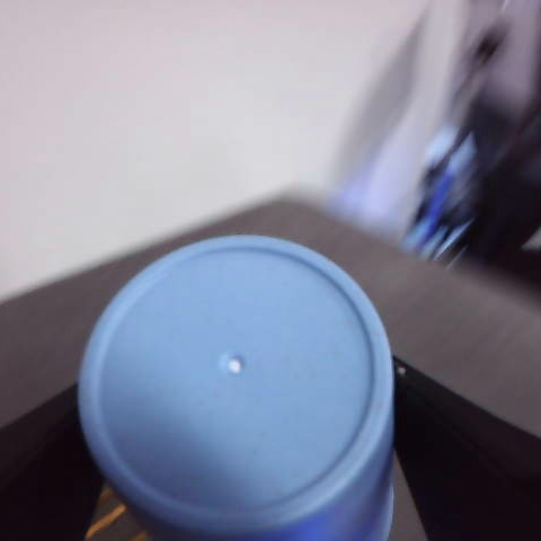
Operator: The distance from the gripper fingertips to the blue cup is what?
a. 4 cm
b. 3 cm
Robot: a
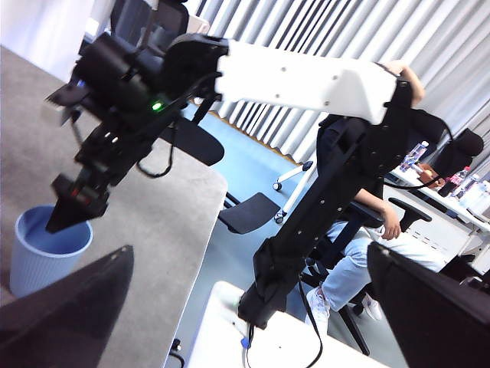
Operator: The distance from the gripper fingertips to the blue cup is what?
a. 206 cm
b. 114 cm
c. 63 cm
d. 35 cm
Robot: d
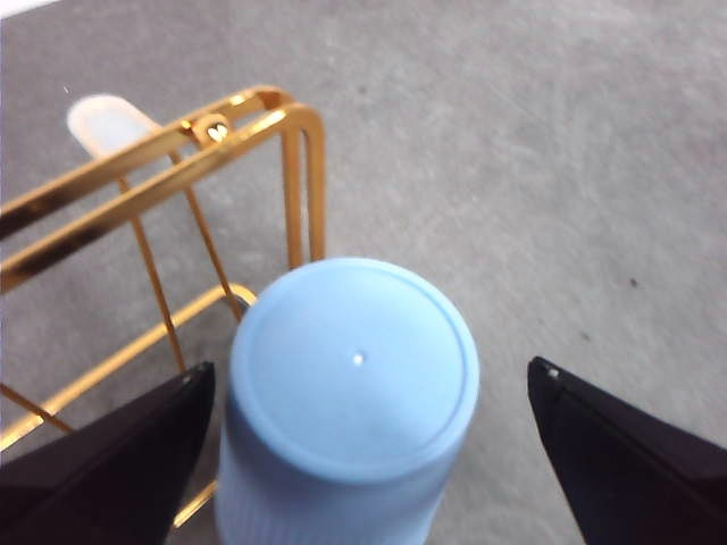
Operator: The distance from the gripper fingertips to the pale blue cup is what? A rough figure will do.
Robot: 2 cm
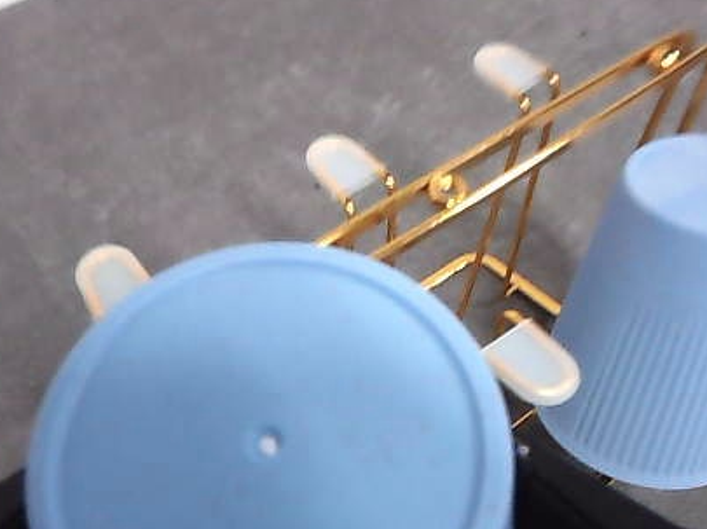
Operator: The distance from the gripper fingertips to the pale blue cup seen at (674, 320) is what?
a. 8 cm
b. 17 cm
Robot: b
